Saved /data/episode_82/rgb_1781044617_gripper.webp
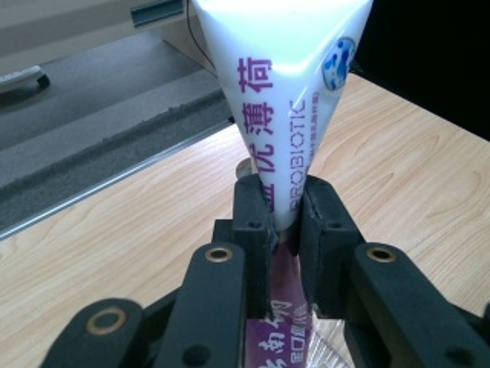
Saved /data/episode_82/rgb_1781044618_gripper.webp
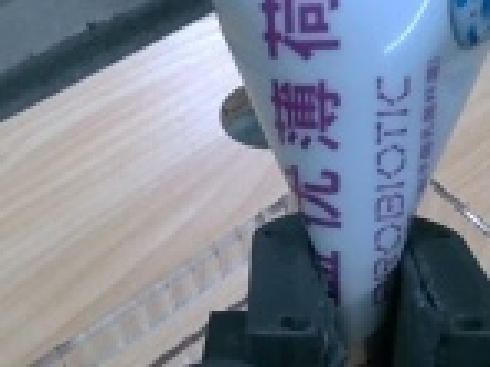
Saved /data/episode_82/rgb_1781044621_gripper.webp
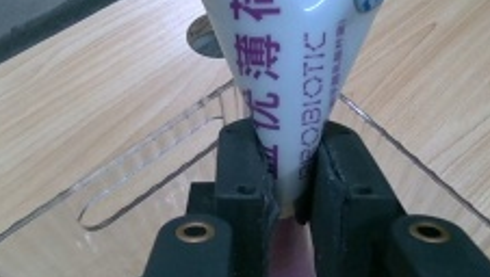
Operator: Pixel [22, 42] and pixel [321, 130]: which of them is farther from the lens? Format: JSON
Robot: {"estimate": "pixel [22, 42]"}
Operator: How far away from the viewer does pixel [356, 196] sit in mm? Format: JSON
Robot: {"estimate_mm": 77}
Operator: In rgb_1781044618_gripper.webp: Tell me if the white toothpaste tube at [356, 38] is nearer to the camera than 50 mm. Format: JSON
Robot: {"estimate": false}
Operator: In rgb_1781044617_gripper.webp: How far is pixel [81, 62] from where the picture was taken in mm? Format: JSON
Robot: {"estimate_mm": 1816}
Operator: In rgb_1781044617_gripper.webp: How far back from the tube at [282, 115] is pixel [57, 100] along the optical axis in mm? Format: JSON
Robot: {"estimate_mm": 1493}
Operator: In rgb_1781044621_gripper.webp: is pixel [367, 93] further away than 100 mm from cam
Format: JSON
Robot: {"estimate": true}
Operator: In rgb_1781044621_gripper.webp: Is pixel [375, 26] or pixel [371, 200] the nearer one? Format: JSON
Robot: {"estimate": "pixel [371, 200]"}
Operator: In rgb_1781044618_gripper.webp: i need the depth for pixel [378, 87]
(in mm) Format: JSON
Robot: {"estimate_mm": 75}
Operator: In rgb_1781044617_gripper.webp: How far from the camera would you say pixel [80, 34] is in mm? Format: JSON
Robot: {"estimate_mm": 1165}
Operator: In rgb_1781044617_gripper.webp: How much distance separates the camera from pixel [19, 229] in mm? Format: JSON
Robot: {"estimate_mm": 1098}
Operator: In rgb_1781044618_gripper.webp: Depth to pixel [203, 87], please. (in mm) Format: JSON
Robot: {"estimate_mm": 360}
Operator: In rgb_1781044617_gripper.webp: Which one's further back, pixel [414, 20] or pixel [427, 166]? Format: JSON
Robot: {"estimate": "pixel [414, 20]"}
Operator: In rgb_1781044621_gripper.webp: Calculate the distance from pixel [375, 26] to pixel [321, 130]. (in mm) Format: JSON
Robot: {"estimate_mm": 261}
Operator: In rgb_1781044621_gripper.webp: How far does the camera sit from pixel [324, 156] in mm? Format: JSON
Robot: {"estimate_mm": 91}
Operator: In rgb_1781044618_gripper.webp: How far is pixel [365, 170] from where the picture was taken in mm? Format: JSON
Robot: {"estimate_mm": 81}
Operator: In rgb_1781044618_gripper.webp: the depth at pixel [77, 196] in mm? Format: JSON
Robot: {"estimate_mm": 316}
